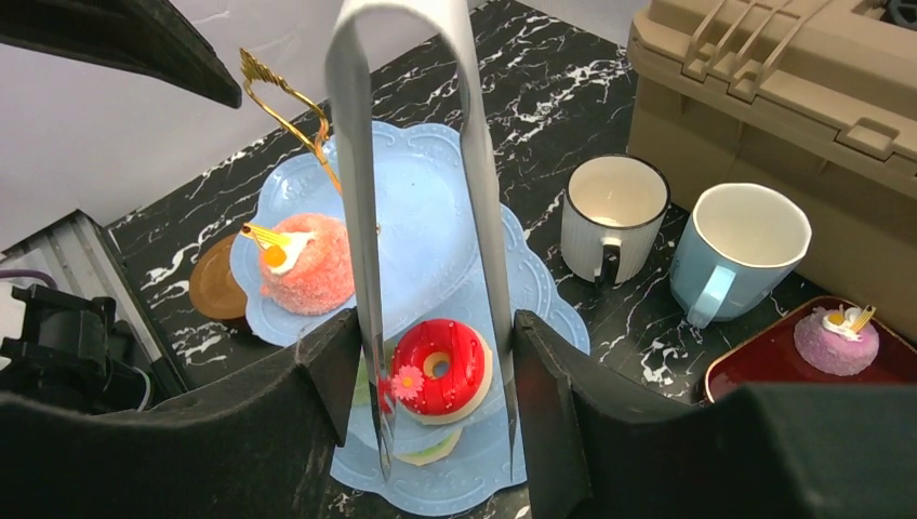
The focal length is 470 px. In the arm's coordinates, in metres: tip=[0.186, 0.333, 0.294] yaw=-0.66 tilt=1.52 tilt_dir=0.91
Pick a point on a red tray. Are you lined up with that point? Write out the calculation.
Red tray: pixel (762, 361)
Spot straight below the gripper: (494, 493)
Gap right in the picture ≈ 0.238 m
Gap up in the picture ≈ 0.095 m
Picture right, in the arm's axes = (cos(yaw), sin(yaw)) = (cos(-0.66), sin(-0.66)) = (0.790, -0.613)
Picture up, in the arm's axes = (-sin(yaw), cos(yaw)) = (0.613, 0.790)
Move = gap right * picture right + gap up * picture up = 0.238 * (0.790, -0.613) + 0.095 * (0.613, 0.790) = (0.246, -0.071) m
Target = tip + move = (0.186, 0.333) + (0.246, -0.071) = (0.432, 0.262) m
Distance to move = sqrt(0.246^2 + (-0.071)^2) = 0.256 m
Lined up (within 0.02 m)? 0.256 >= 0.02, so no
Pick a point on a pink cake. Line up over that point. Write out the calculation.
Pink cake: pixel (314, 289)
Spot straight below the gripper: (494, 493)
Gap right in the picture ≈ -0.072 m
Gap up in the picture ≈ 0.057 m
Picture right, in the arm's axes = (cos(yaw), sin(yaw)) = (cos(-0.66), sin(-0.66)) = (0.790, -0.613)
Picture up, in the arm's axes = (-sin(yaw), cos(yaw)) = (0.613, 0.790)
Move = gap right * picture right + gap up * picture up = -0.072 * (0.790, -0.613) + 0.057 * (0.613, 0.790) = (-0.022, 0.089) m
Target = tip + move = (0.186, 0.333) + (-0.022, 0.089) = (0.164, 0.422) m
Distance to move = sqrt((-0.022)^2 + 0.089^2) = 0.092 m
Lined up already (within 0.02 m)? 0.092 >= 0.02, so no
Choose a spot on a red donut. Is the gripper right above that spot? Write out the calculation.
Red donut: pixel (440, 341)
Spot straight below the gripper: (494, 493)
Gap right in the picture ≈ -0.022 m
Gap up in the picture ≈ 0.068 m
Picture right, in the arm's axes = (cos(yaw), sin(yaw)) = (cos(-0.66), sin(-0.66)) = (0.790, -0.613)
Picture up, in the arm's axes = (-sin(yaw), cos(yaw)) = (0.613, 0.790)
Move = gap right * picture right + gap up * picture up = -0.022 * (0.790, -0.613) + 0.068 * (0.613, 0.790) = (0.024, 0.067) m
Target = tip + move = (0.186, 0.333) + (0.024, 0.067) = (0.210, 0.400) m
Distance to move = sqrt(0.024^2 + 0.067^2) = 0.071 m
Lined up (within 0.02 m)? 0.071 >= 0.02, so no
